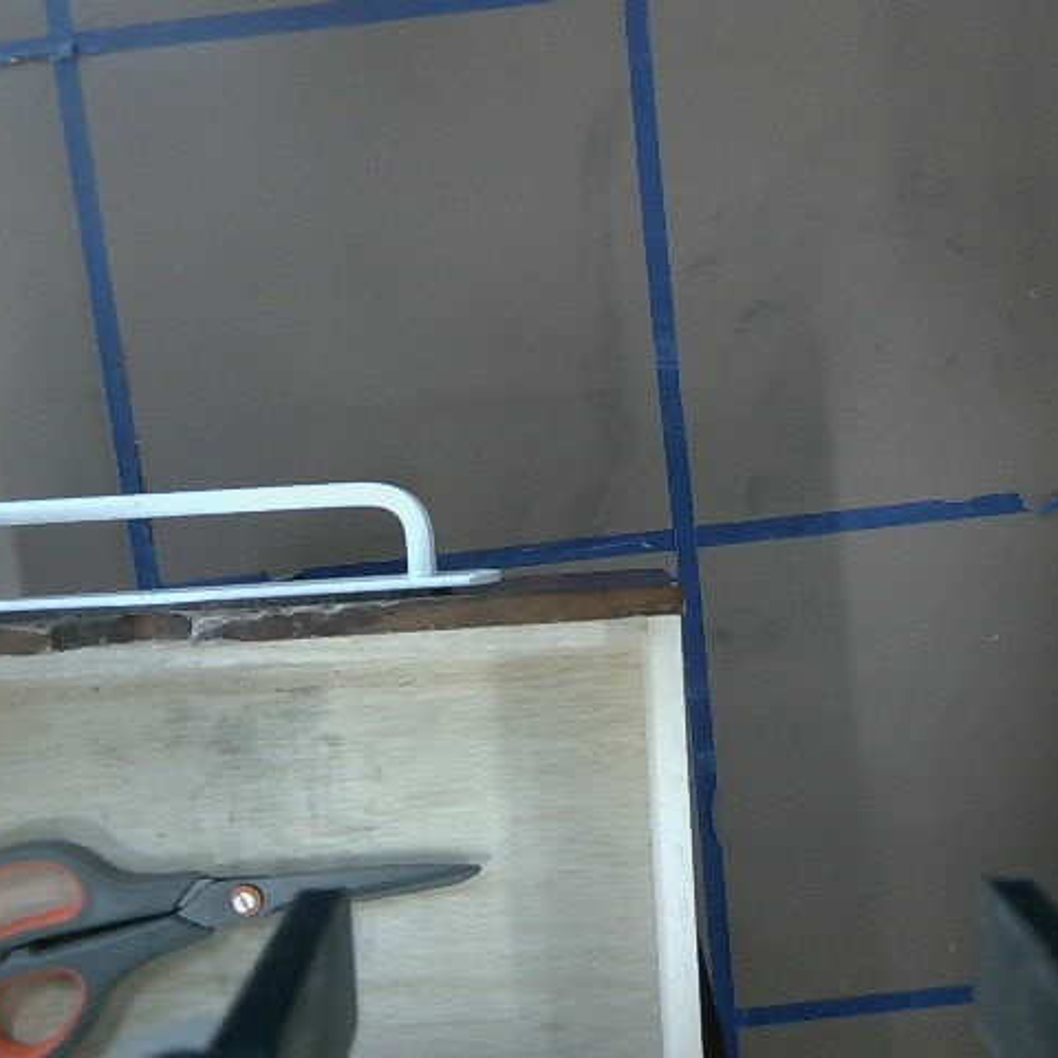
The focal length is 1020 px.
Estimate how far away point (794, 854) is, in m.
0.49
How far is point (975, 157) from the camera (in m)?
0.44
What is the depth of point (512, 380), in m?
0.46
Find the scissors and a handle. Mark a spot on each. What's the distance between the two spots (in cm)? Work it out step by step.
Scissors: pixel (73, 920), depth ≈ 36.1 cm
Handle: pixel (9, 898), depth ≈ 36.4 cm
Offset across the image ≈ 2.6 cm
Depth offset = 36.4 - 36.1 = 0.3 cm
Distance = sqrt(offset across the image^2 + depth offset^2) = sqrt(2.6^2 + 0.3^2) = 2.6 cm
